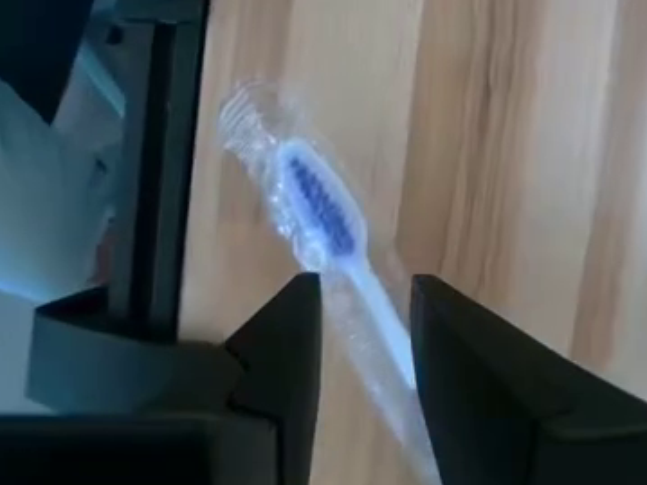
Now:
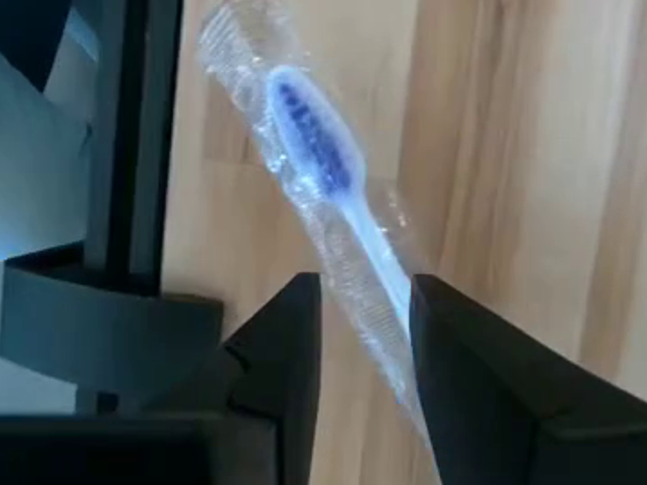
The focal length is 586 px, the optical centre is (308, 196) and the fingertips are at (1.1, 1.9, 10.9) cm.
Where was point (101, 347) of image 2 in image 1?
[123, 390]
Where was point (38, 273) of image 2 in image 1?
[66, 321]
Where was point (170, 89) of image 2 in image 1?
[188, 152]
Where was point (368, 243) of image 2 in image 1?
[371, 300]
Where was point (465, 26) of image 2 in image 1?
[456, 104]
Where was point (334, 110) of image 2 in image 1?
[339, 181]
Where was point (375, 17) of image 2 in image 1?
[375, 97]
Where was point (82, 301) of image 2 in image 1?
[105, 348]
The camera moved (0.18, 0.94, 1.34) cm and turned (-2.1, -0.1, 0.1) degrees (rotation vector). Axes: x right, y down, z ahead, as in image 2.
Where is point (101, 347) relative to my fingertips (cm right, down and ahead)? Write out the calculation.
Match in image 1: (123, 390)
Lens distortion: small
Corrected for the turn = (123, 390) rotated by (2.1, 0.1, -0.1) degrees = (127, 367)
Parallax in x = 127 − 101 = 26 px
Pixels from centre = 127 − 308 = -181 px
Depth = (focal length × move right − pixels from centre × move ahead) / parallax = (586 × 0.18 − (-181) × 1.34) / 26 = (105.48 − (-242.54)) / 26 = 348.02 / 26 = 13.4 cm
Right of the camera = (x − centre x) × depth / focal length = (101 − 308) × 13.4 / 586 = -4.7 cm
Down from the camera = (y − centre y) × depth / focal length = (347 − 196) × 13.4 / 586 = 3.5 cm
Offset = (right, down, depth) − fingertips = (-4.7, 3.5, 13.4) − (1.1, 1.9, 10.9) = (-5.8, 1.6, 2.5) cm
Is that point where the fingertips would close? no
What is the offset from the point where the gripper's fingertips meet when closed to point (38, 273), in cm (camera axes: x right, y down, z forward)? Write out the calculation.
Match in image 1: (66, 321)
Lens distortion: small
Corrected for the turn = (66, 321) rotated by (2.1, 0.1, -0.1) degrees = (69, 299)
Parallax in x = 69 − 38 = 31 px
Pixels from centre = 69 − 308 = -239 px
Depth = (focal length × move right − pixels from centre × move ahead) / parallax = (586 × 0.18 − (-239) × 1.34) / 31 = (105.48 − (-320.26)) / 31 = 425.74 / 31 = 13.7 cm
Right of the camera = (x − centre x) × depth / focal length = (38 − 308) × 13.7 / 586 = -6.3 cm
Down from the camera = (y − centre y) × depth / focal length = (273 − 196) × 13.7 / 586 = 1.8 cm
Offset = (right, down, depth) − fingertips = (-6.3, 1.8, 13.7) − (1.1, 1.9, 10.9) = (-7.4, -0.1, 2.8) cm
Is that point where the fingertips would close? no
